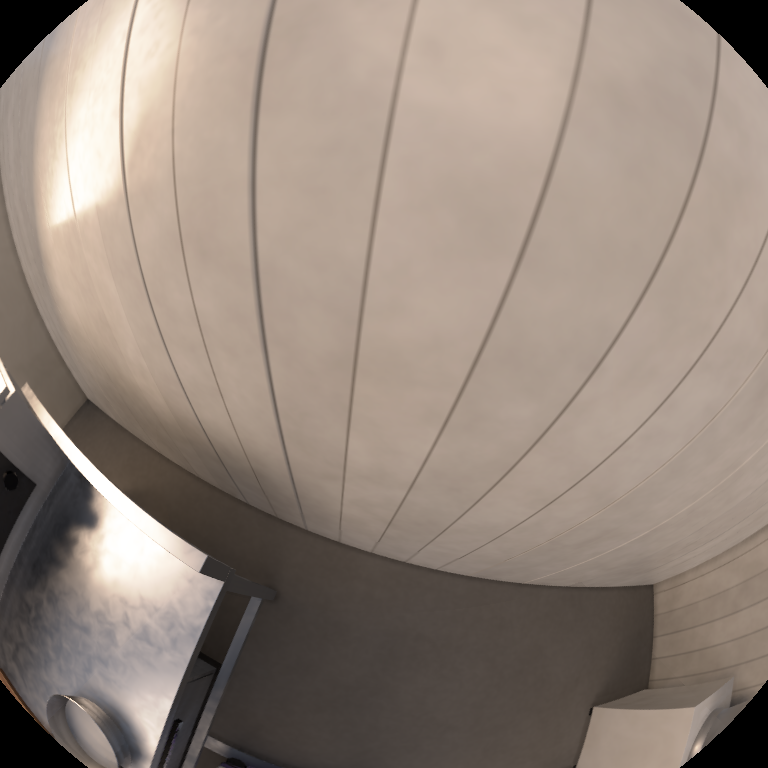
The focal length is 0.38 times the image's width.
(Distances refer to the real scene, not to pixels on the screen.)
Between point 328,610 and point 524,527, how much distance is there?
1127mm

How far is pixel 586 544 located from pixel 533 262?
44.78 inches

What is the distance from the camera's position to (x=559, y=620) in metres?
1.204

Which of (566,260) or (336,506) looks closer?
(566,260)

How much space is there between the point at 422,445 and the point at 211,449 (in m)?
0.976

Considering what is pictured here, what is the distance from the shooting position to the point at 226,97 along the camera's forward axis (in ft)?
0.779

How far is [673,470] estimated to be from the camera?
47.6 centimetres

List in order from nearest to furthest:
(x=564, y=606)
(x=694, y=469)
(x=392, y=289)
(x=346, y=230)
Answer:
(x=346, y=230), (x=392, y=289), (x=694, y=469), (x=564, y=606)

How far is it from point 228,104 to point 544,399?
719 millimetres

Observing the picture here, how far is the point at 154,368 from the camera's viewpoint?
0.807 m

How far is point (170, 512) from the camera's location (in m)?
1.377

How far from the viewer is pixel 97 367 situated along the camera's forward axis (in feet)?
3.524

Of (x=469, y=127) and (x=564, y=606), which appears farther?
(x=564, y=606)

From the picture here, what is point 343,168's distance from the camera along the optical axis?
1.006ft

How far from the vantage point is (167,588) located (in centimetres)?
51.9

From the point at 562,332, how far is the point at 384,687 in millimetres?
1757

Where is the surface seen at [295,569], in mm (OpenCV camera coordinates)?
(-492, 1031, 1347)

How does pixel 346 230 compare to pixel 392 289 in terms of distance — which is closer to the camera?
pixel 346 230

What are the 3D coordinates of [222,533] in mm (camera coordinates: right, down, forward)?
(-957, 886, 1391)

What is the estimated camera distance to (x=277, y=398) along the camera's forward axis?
2.243 ft

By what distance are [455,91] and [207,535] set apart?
2032 mm

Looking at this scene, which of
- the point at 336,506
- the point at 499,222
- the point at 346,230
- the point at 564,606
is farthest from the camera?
the point at 564,606

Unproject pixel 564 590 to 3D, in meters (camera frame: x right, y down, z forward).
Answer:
(1.219, 1.394, 1.356)
